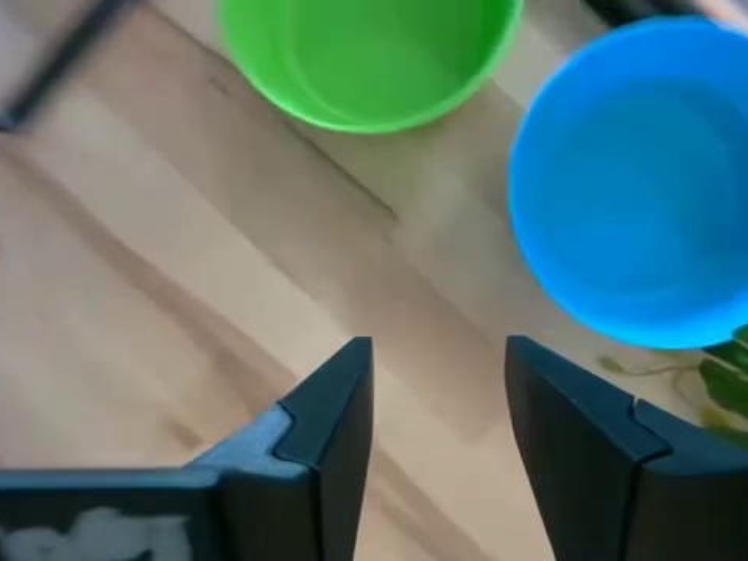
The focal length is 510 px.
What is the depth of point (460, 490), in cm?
23.8
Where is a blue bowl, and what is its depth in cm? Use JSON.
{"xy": [678, 179], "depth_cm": 22.4}
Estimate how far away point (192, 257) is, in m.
0.246
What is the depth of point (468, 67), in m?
0.227
